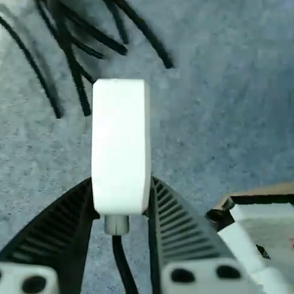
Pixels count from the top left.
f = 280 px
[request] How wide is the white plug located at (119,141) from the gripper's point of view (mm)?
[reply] The white plug located at (119,141): about 23 millimetres.
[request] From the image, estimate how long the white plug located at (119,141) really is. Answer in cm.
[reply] Probably 5.3 centimetres.
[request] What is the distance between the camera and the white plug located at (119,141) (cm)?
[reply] Roughly 10.6 centimetres from the viewpoint.
